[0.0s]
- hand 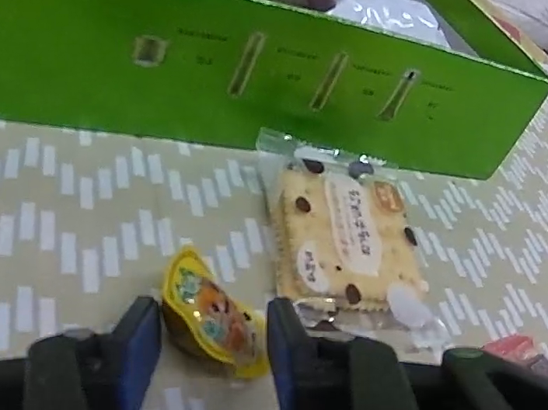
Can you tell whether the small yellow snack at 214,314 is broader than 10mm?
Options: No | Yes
Yes
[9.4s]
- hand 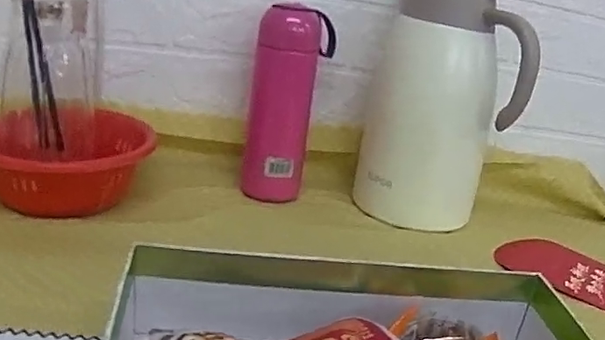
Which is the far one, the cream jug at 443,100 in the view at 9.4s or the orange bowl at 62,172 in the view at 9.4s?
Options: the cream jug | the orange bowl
the cream jug
